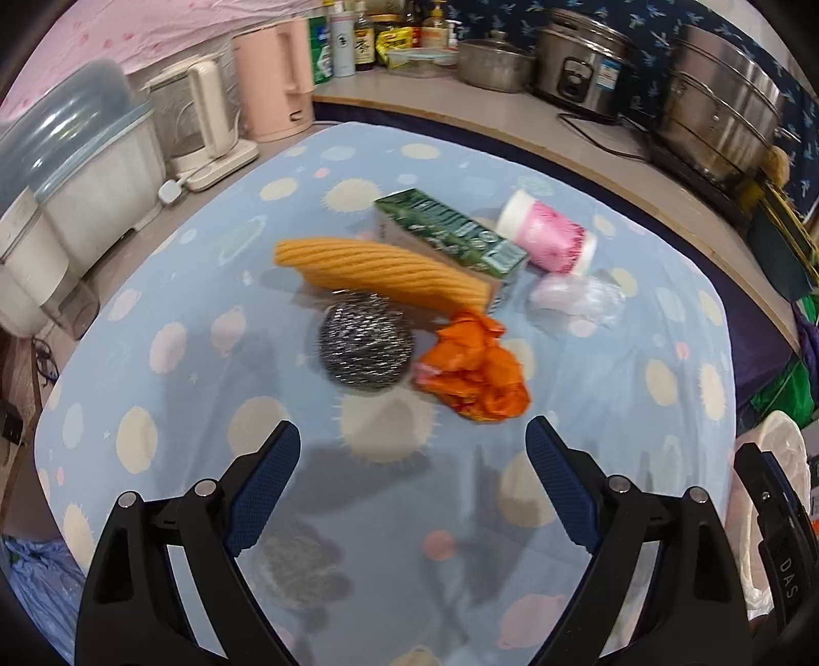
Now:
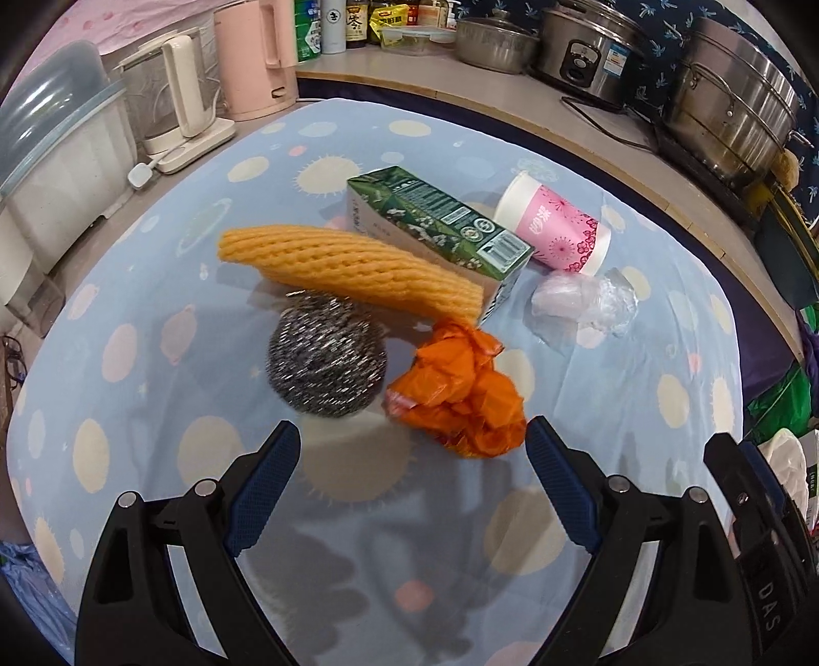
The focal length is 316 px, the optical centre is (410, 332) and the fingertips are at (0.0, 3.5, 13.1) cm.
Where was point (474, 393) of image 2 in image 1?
[485, 363]
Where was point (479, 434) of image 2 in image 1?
[490, 400]
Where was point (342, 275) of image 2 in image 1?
[380, 275]
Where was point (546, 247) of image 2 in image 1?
[541, 253]
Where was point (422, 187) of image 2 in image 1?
[436, 207]
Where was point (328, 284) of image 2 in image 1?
[369, 283]
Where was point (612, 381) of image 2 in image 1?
[603, 364]
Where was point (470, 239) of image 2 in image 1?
[477, 248]
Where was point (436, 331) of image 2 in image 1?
[452, 320]
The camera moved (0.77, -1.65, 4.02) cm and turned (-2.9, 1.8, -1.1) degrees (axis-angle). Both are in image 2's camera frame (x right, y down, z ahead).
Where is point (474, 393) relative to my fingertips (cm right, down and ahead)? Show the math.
Same point in image 1: (485, 363)
Lens distortion: small
With the camera's turn undone = (485, 363) rotated by (2.9, -1.8, 1.1) degrees = (474, 348)
Shift in y = 348 - 393 = -45 px
Pixels from centre = 348 - 332 = 16 px
Depth = (focal length × move down - pixels from centre × move ahead) / shift = (316 × (-1.65) - 16 × 4.02) / (-45) = (-521.4 - 64.32) / (-45) = -585.72 / (-45) = 13.0 cm
Right of the camera = (x - centre x) × depth / focal length = (474 - 410) × 13.0 / 316 = 2.6 cm
Down from the camera = (y - centre y) × depth / focal length = (393 - 332) × 13.0 / 316 = 2.5 cm
Offset = (right, down, depth) - fingertips = (2.6, 2.5, 13.0) - (0.0, 3.5, 13.1) = (2.6, -1.0, -0.1) cm
Between the fingers? maybe
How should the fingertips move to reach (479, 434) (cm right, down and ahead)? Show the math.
Same point in image 1: (490, 400)
Lens distortion: small
With the camera's turn undone = (490, 400) rotated by (2.9, -1.8, 1.1) degrees = (478, 384)
Shift in y = 384 - 434 = -50 px
Pixels from centre = 384 - 332 = 52 px
Depth = (focal length × move down - pixels from centre × move ahead) / shift = (316 × (-1.65) - 52 × 4.02) / (-50) = (-521.4 - 209.04) / (-50) = -730.44 / (-50) = 14.6 cm
Right of the camera ≈ 3.4 cm
Down from the camera ≈ 5.0 cm
Offset = (right, down, depth) - fingertips = (3.4, 5.0, 14.6) - (0.0, 3.5, 13.1) = (3.4, 1.5, 1.5) cm
Between the fingers? no
